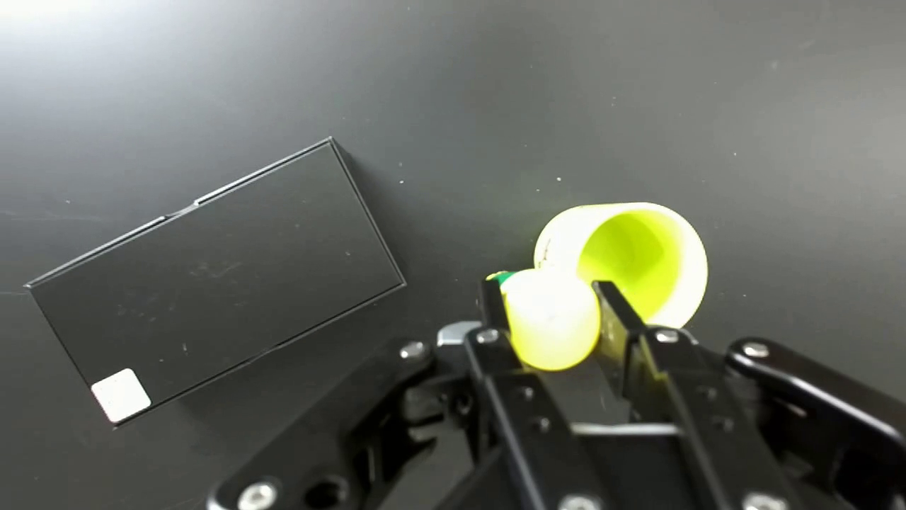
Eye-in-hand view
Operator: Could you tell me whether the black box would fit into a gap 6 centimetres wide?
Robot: no
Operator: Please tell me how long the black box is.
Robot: approx. 20 centimetres
